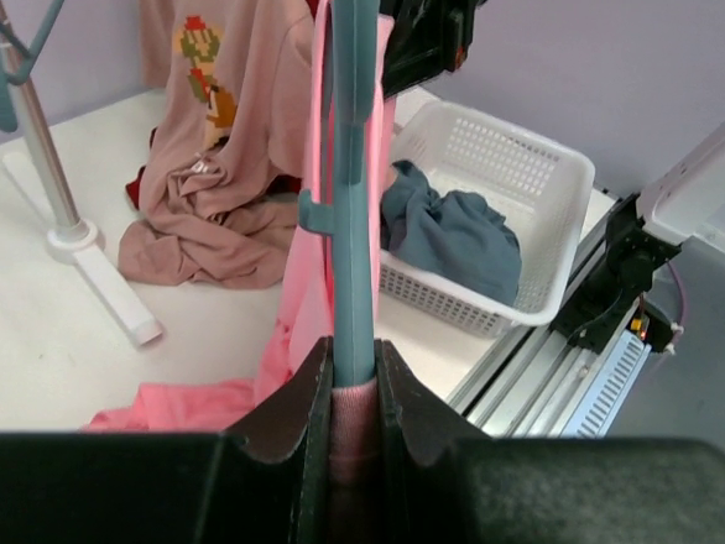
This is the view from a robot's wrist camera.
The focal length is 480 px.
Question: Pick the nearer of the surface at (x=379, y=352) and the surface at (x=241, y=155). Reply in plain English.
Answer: Pretty sure it's the surface at (x=379, y=352).

